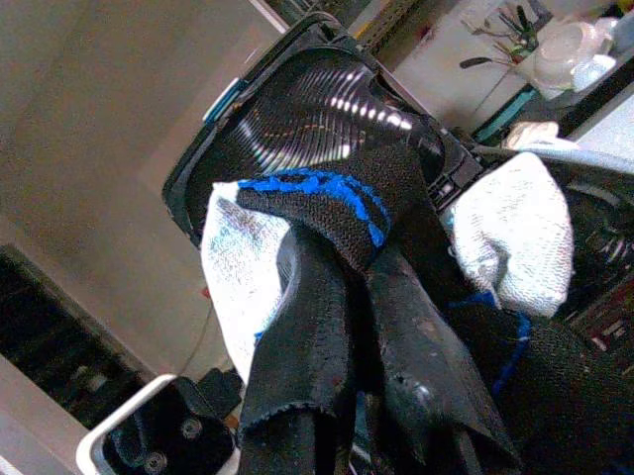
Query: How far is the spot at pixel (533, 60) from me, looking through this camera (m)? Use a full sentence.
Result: From the viewpoint of this photo, the spot at pixel (533, 60) is 0.935 m away.
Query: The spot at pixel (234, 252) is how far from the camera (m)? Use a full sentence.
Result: The range from the camera to the spot at pixel (234, 252) is 0.105 m.
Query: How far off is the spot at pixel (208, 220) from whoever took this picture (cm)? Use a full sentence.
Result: The camera sees the spot at pixel (208, 220) at a depth of 10.8 cm.
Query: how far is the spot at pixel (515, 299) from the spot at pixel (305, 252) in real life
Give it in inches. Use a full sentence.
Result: A string stretched from the spot at pixel (305, 252) to the spot at pixel (515, 299) would measure 2.2 in.
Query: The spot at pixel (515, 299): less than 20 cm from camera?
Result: yep
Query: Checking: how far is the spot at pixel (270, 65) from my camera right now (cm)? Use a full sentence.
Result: The spot at pixel (270, 65) has a depth from the camera of 65.4 cm.
